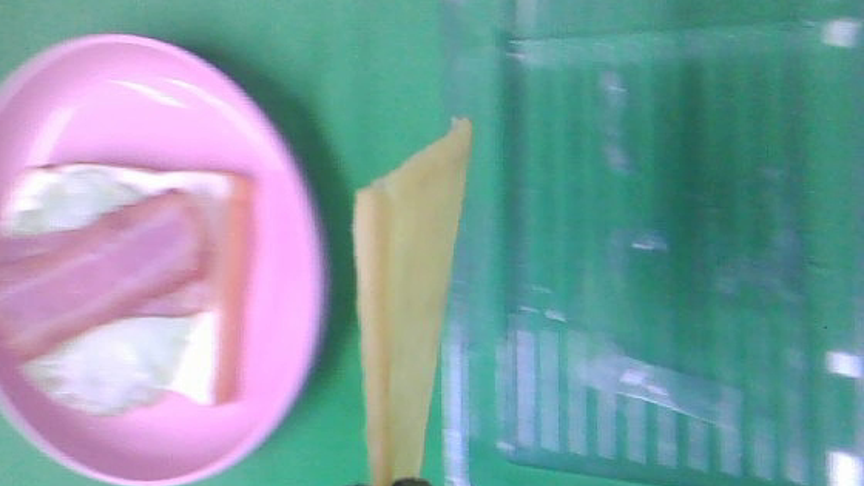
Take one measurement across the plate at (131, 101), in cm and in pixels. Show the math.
Actual size ≈ 20.4 cm
Opposite edges: (135, 36), (135, 485)
Size in the image = 485 - 36 = 449 px
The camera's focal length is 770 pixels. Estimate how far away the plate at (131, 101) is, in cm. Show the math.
Depth = focal length × actual size / size in the image = 770 × 20.4 / 449 = 35.0 cm
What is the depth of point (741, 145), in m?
0.283
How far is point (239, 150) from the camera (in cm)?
35.4
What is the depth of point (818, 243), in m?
0.276
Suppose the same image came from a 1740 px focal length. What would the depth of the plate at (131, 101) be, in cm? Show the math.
Depth = focal length × actual size / size in the image = 1740 × 20.4 / 449 = 79.1 cm
